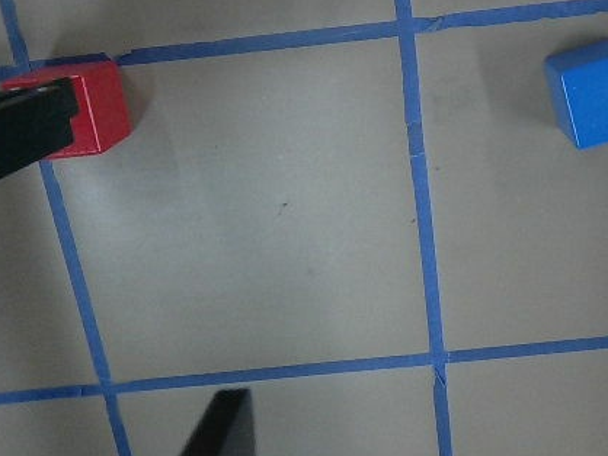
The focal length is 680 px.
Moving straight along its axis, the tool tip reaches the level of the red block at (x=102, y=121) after 9.8 inches.
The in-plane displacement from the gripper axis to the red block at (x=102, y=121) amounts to 7.6 inches left and 2.0 inches up.
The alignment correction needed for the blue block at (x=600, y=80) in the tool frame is 3.8 inches right and 3.0 inches up.
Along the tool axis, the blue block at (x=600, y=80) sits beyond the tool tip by 9.1 inches.
